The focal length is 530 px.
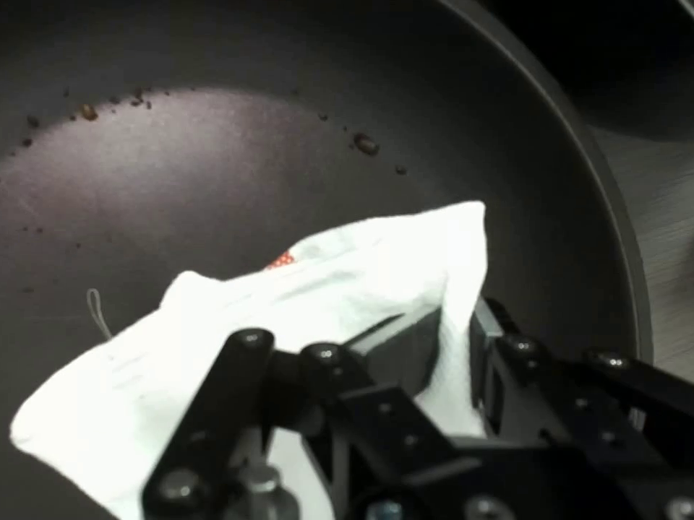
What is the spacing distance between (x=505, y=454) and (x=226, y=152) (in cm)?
15.9

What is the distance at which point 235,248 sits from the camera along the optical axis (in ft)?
0.700

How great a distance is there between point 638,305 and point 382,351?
4.04 inches

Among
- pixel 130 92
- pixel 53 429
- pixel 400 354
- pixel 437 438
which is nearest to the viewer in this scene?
pixel 437 438

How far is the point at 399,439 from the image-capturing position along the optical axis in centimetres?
9.0

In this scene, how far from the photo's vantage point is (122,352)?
0.178m

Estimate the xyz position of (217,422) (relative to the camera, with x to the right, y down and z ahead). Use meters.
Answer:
(-0.024, 0.030, 0.099)

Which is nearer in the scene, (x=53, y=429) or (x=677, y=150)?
(x=53, y=429)

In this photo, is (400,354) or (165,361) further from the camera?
(165,361)

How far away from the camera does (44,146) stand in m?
0.194

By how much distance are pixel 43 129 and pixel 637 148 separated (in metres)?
0.257

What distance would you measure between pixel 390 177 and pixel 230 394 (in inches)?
5.35

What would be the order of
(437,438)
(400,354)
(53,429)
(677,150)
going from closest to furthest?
1. (437,438)
2. (400,354)
3. (53,429)
4. (677,150)

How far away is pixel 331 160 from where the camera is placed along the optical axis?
0.713 feet

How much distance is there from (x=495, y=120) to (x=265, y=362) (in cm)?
12.2

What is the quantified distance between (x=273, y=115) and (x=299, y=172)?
0.080 feet

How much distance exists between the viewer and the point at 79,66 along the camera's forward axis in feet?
0.619

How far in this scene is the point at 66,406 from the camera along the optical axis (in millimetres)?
171

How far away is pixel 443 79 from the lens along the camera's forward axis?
0.187 m

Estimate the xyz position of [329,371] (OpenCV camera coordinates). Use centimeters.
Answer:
(-0.4, 2.5, 11.6)

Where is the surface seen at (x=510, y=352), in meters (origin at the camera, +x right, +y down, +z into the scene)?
(0.038, 0.022, 0.126)

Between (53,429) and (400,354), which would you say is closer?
(400,354)

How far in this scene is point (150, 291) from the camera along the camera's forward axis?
208mm
